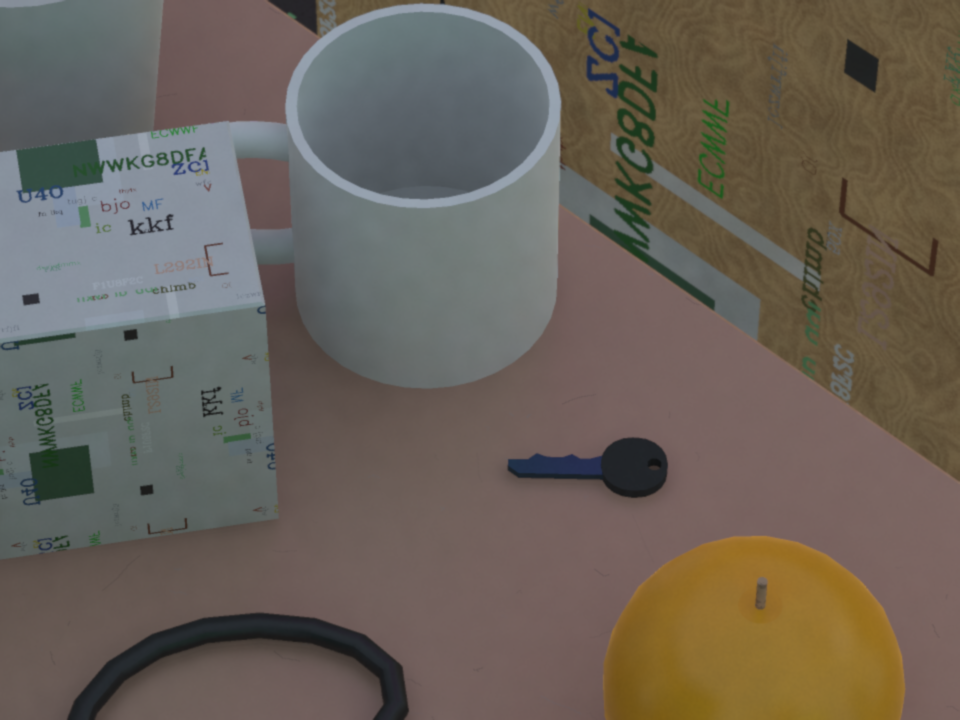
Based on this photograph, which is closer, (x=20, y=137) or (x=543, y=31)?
(x=20, y=137)

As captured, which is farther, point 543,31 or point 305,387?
point 543,31

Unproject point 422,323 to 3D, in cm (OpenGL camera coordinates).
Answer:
(-1.6, 1.0, -114.9)

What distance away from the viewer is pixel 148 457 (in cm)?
111.1

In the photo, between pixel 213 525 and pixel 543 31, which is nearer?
pixel 213 525

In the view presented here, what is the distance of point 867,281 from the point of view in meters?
1.739

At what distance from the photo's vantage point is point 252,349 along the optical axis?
3.557 ft

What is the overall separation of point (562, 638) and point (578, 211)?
2.508 feet

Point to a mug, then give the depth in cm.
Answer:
(418, 139), 119.6 cm

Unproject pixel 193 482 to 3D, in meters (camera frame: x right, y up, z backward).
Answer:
(-0.076, -0.032, -1.123)

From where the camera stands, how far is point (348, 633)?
1.111 meters

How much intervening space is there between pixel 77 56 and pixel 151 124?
0.216 feet

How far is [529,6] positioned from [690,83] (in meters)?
0.091

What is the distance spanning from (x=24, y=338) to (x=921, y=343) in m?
0.735

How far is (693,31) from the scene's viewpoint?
1.721m

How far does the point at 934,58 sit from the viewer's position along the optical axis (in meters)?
1.615

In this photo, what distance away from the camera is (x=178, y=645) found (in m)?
1.111

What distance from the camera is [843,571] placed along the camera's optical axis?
1059 mm
